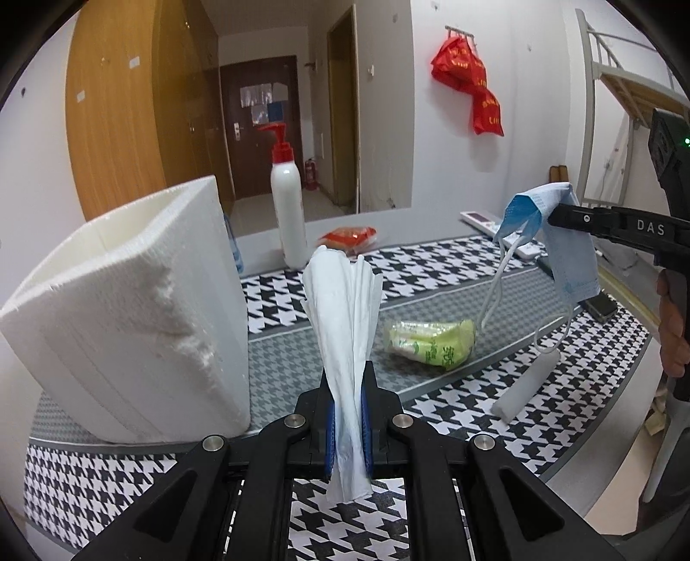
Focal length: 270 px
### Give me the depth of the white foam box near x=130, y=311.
around 3.6 inches

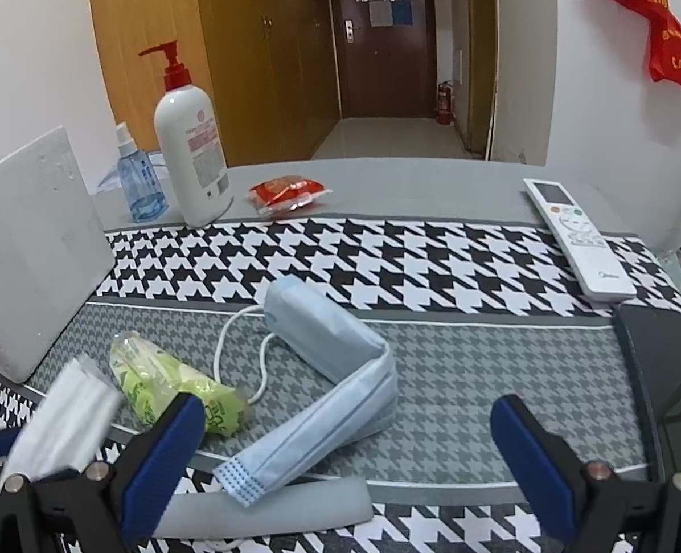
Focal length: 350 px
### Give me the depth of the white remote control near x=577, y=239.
around 9.4 inches

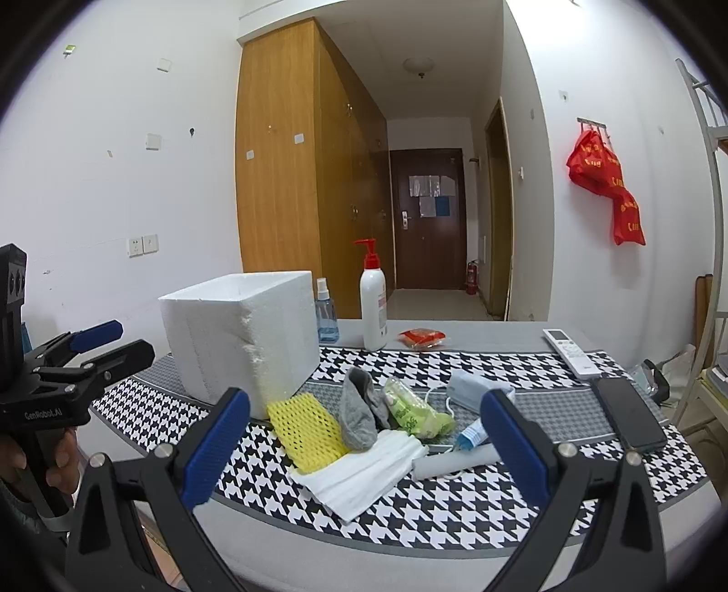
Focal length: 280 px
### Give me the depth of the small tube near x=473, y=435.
around 9.2 inches

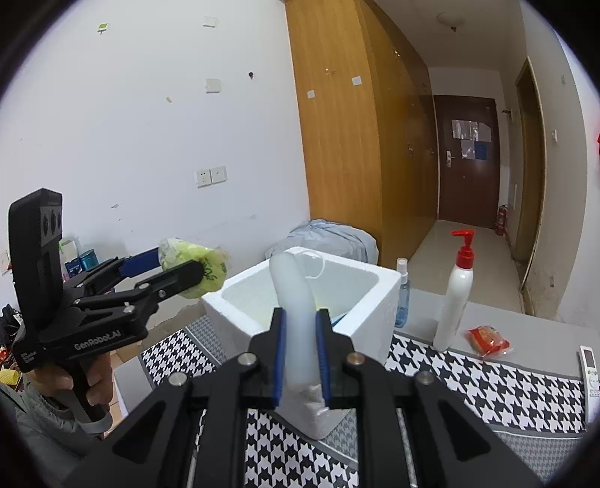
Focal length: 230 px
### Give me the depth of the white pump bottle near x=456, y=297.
around 10.5 inches

